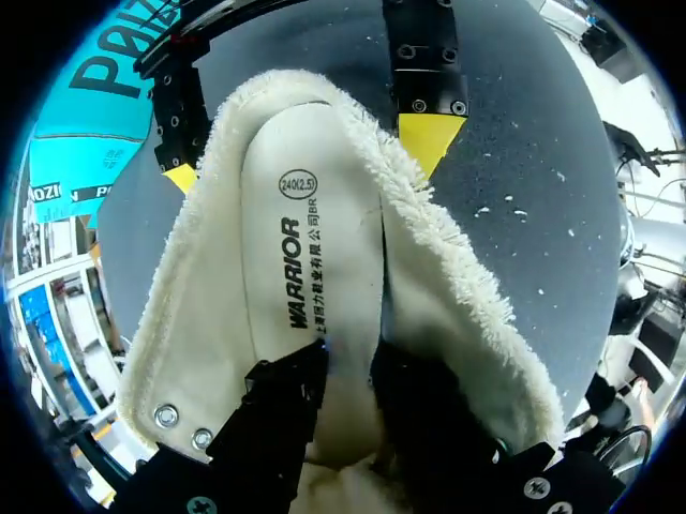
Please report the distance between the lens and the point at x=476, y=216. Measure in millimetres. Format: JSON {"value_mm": 91}
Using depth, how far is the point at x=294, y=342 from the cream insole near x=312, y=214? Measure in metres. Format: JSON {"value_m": 0.061}
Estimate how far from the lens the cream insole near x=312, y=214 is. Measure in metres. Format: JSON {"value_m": 0.084}
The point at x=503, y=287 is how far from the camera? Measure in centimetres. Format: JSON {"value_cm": 9.3}
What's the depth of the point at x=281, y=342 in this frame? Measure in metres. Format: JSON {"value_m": 0.105}
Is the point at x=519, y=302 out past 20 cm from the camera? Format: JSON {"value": false}
